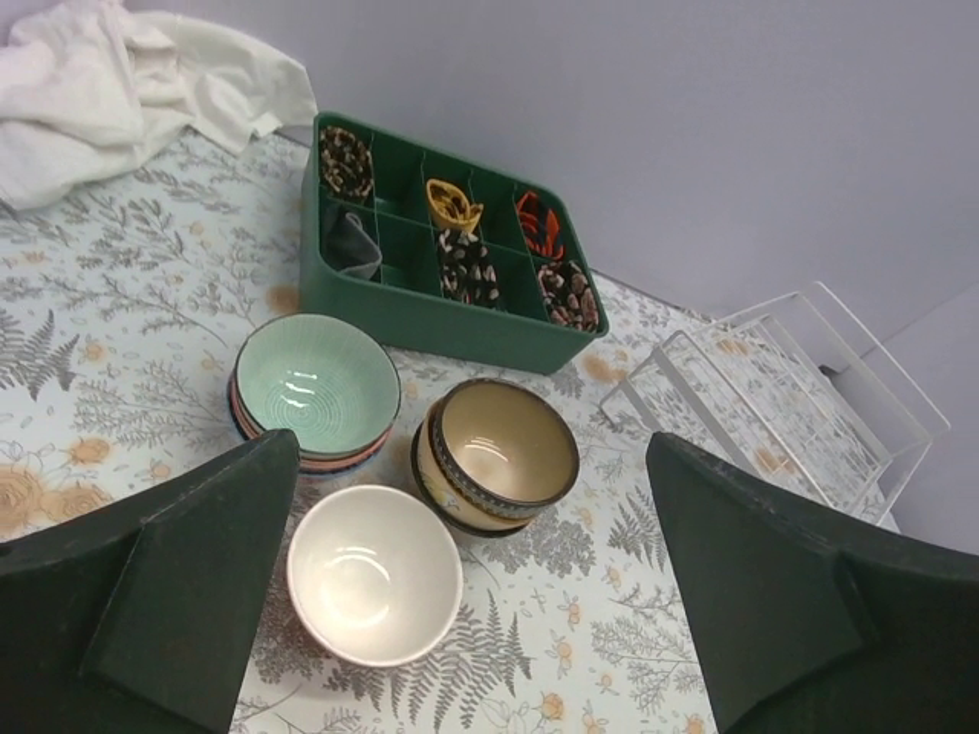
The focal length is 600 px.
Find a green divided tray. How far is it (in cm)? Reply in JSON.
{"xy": [400, 306], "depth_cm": 51.6}
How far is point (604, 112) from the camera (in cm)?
69.0
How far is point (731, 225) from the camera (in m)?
0.805
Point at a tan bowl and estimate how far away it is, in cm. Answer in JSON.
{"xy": [505, 447], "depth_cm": 48.2}
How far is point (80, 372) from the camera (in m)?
0.420
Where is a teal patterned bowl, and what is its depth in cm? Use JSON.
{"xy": [314, 378], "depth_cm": 45.4}
